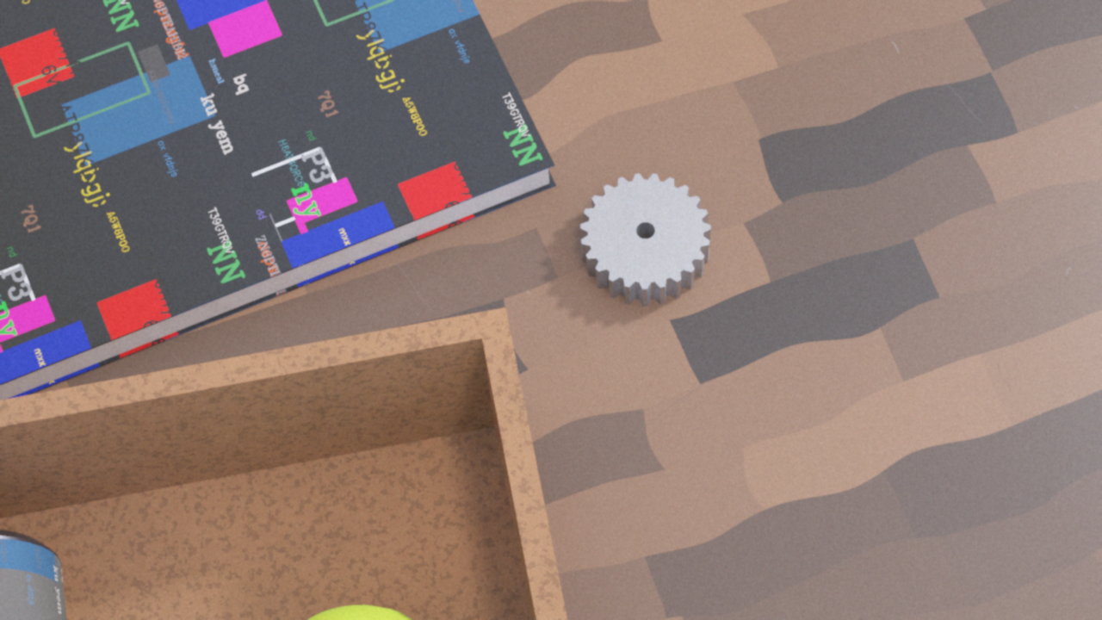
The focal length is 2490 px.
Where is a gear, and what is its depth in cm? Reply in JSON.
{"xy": [645, 239], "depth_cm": 87.2}
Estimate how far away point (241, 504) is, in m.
0.846
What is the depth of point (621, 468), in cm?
85.0
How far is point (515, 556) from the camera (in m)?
0.835
